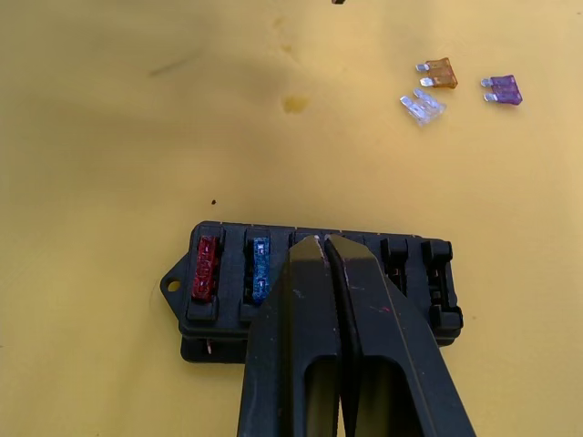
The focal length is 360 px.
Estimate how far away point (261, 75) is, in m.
0.176
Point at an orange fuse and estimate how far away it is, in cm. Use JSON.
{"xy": [439, 72], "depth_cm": 19.2}
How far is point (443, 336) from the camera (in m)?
0.117
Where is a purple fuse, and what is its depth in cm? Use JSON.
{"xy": [501, 88], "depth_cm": 19.5}
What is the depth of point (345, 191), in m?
0.159
